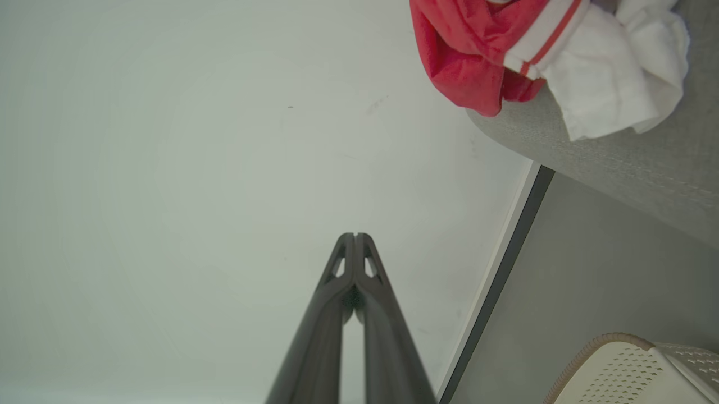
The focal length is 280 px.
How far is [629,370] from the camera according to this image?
0.343m

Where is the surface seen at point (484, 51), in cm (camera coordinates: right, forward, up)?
(6.5, 14.0, 9.0)

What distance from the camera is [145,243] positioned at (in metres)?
0.624

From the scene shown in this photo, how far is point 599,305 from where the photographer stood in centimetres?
54.5

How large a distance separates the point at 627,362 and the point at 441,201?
1.334 feet

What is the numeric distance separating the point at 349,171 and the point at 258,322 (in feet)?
1.567

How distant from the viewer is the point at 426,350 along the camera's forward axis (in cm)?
81.9

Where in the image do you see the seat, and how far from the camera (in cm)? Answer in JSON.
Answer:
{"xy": [618, 162], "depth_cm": 16.7}

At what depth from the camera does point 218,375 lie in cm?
80.7

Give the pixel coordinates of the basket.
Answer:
[618, 365]

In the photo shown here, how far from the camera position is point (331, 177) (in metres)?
0.595

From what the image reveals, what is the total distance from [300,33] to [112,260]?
0.652 meters

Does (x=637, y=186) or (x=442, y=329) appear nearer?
(x=637, y=186)

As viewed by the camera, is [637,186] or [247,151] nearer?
[637,186]

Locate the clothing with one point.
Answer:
(478, 50)

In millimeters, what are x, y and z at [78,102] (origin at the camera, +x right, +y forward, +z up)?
(-525, 496, 230)

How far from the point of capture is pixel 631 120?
0.124m

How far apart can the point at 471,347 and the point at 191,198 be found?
85.2 cm

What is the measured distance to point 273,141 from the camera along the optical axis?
21.91 inches

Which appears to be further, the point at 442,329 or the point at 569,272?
the point at 442,329
